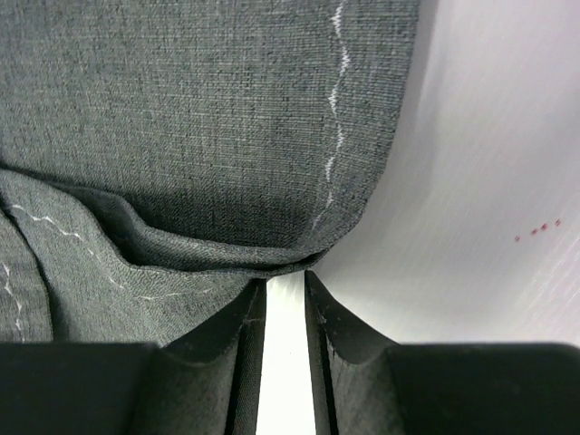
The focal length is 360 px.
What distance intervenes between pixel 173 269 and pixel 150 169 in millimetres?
46

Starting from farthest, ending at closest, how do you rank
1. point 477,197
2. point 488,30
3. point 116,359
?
point 477,197 → point 488,30 → point 116,359

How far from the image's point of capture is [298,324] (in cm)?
17.0

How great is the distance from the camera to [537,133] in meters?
0.107

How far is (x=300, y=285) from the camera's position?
15.8cm

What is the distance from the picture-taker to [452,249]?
131 mm

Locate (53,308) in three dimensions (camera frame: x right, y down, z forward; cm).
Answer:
(-13.8, 5.3, 20.6)

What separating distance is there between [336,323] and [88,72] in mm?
137

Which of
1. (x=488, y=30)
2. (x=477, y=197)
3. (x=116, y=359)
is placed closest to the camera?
(x=116, y=359)

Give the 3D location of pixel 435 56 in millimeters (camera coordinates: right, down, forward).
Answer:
(44, -48, 105)

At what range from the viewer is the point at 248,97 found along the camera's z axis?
0.129 m

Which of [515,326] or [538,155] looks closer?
[538,155]

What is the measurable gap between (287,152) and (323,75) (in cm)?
3.0

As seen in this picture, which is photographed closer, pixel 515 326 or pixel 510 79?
pixel 510 79

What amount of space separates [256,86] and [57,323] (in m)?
0.188

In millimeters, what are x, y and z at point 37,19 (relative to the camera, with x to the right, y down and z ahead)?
(-97, -77, 136)

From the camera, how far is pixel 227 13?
11.7cm

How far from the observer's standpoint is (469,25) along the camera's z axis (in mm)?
100

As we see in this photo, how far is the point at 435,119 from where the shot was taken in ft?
0.370

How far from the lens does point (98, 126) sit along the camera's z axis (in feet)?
0.495

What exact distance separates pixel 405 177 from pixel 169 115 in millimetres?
93

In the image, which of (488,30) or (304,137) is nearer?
(488,30)

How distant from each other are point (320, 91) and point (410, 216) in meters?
0.055
